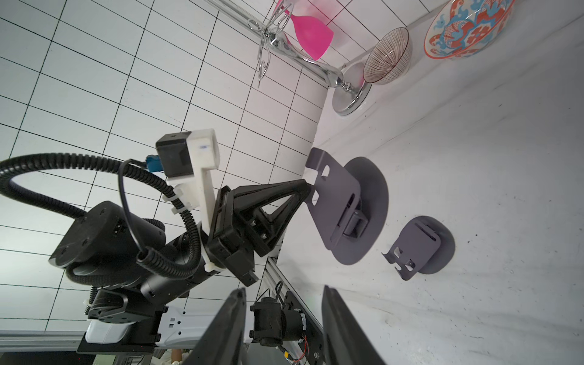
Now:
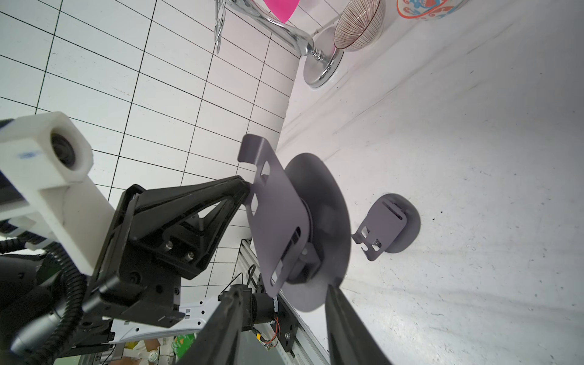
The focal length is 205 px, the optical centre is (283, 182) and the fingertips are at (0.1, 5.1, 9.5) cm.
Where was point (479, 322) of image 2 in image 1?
[522, 346]
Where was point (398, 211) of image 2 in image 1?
[431, 233]
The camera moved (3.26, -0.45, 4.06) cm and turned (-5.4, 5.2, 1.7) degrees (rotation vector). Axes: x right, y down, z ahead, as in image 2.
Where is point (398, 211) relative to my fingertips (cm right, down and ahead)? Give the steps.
Same point in image 1: (431, 233)
Lens distortion: small
With the camera's turn undone = (431, 233) rotated by (5.4, -5.2, -1.7) degrees = (403, 207)
Shift in x = 403 - 398 = 5 px, too small to triangulate
Estimated depth ≈ 30.3 cm
Right of the camera ≈ 17.1 cm
Down from the camera ≈ 4.1 cm
From the fingertips = (right, down, depth) - fingertips = (17.1, 4.1, 30.3) - (0.1, 5.1, 9.5) = (17.0, -1.0, 20.8) cm
Is that point where the fingertips would close? no
